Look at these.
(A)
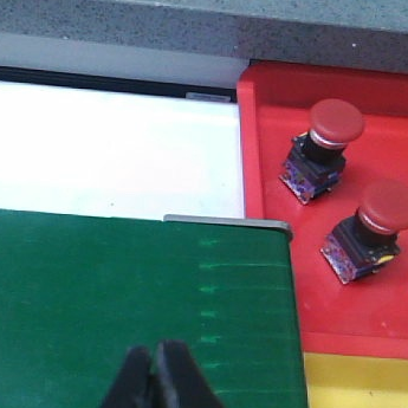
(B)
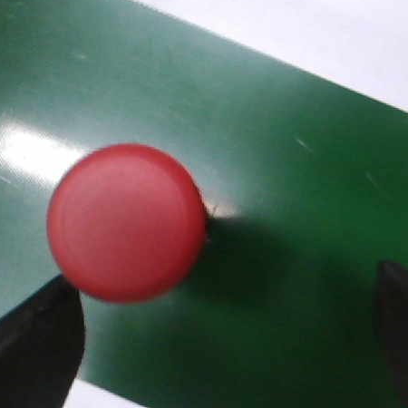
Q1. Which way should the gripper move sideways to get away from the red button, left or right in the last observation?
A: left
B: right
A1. B

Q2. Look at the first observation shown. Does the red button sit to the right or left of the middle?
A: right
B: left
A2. A

